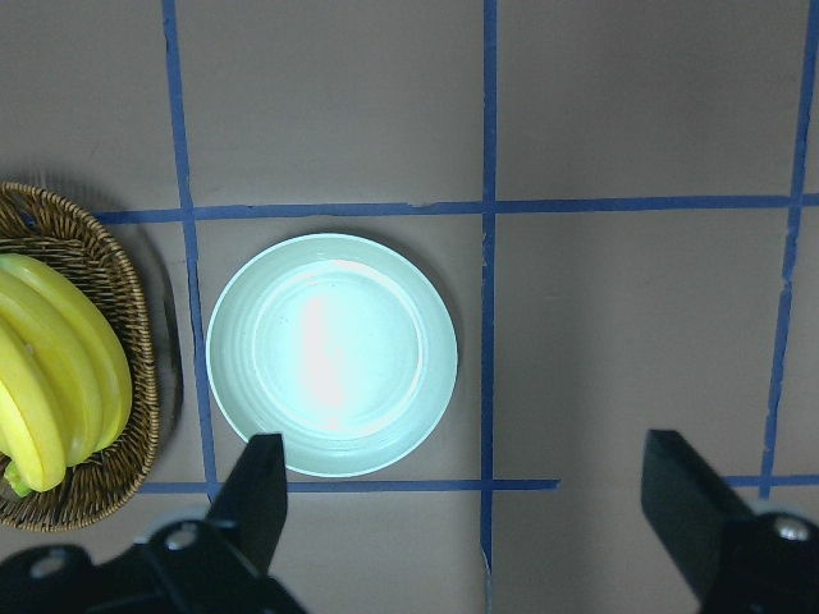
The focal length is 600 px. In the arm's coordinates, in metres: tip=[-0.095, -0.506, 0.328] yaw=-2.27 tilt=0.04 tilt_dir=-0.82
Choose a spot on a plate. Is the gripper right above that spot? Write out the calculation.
Plate: pixel (330, 351)
Spot straight below the gripper: (442, 285)
Error right in the image ≈ -0.090 m
Error up in the image ≈ -0.051 m
Image right, in the arm's axes = (cos(yaw), sin(yaw)) = (cos(-2.27), sin(-2.27)) = (-0.644, -0.765)
Image up, in the arm's axes = (-sin(yaw), cos(yaw)) = (0.765, -0.644)
Move = error right × image right + error up × image up = -0.090 × (-0.644, -0.765) + (-0.051) × (0.765, -0.644) = (0.019, 0.102) m
Target = tip + move = (-0.095, -0.506) + (0.019, 0.102) = (-0.076, -0.404) m
Distance to move = √(0.019² + 0.102²) = 0.104 m
Lined up (within 0.02 m)? 0.104 ≥ 0.02, so no
